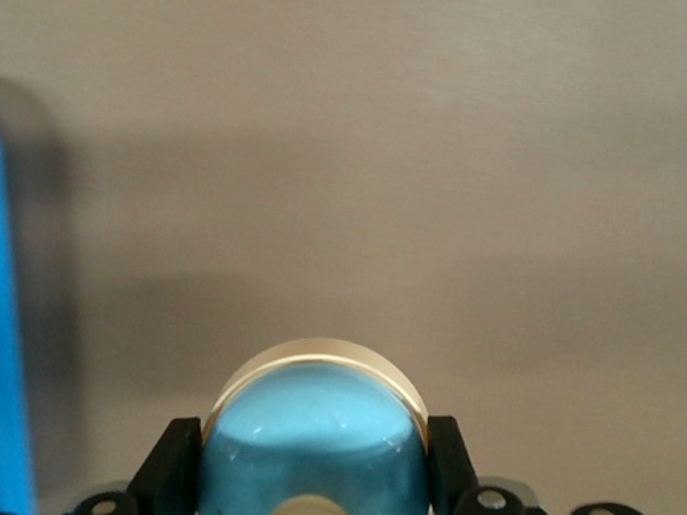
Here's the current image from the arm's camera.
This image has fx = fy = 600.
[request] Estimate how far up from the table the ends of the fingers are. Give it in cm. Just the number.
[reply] 14.2
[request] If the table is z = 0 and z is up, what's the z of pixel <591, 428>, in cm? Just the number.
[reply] 0.0
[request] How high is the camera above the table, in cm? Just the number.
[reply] 29.0
